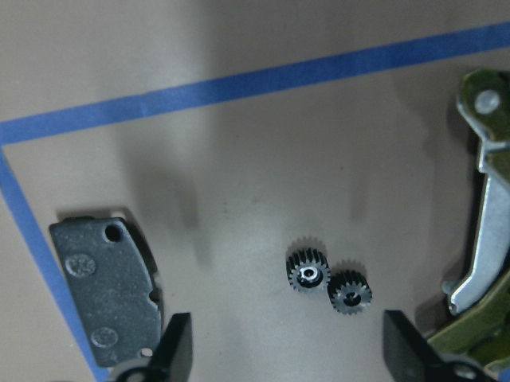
(1) What do the fingertips have to move, sideways, up/down and forward/back, to reach the small black bearing gear @ 308,274? Use a full sentence.
Solution: In the end effector's own frame, reaching the small black bearing gear @ 308,274 takes a move of 14 mm to the right, 12 mm up and 31 mm forward.
